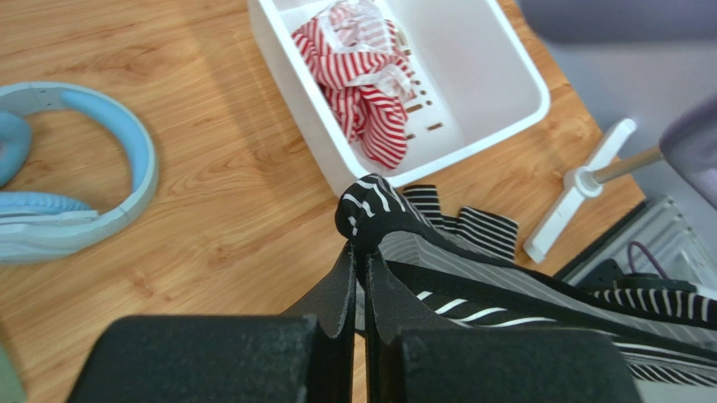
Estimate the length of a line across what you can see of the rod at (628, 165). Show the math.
Physical size ≈ 10.1 cm
Endpoints: (594, 179), (660, 152)
Size in the image = √((660 - 594)² + (179 - 152)²) = 71 px
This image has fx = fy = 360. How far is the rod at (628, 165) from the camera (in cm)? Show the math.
Depth = focal length × physical size / size in the image = 360 × 10.1 / 71 = 51.2 cm
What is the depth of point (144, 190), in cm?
39.0
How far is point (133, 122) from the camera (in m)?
0.41
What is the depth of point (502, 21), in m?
0.45
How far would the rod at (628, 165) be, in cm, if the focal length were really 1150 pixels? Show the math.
Depth = focal length × physical size / size in the image = 1150 × 10.1 / 71 = 163.6 cm
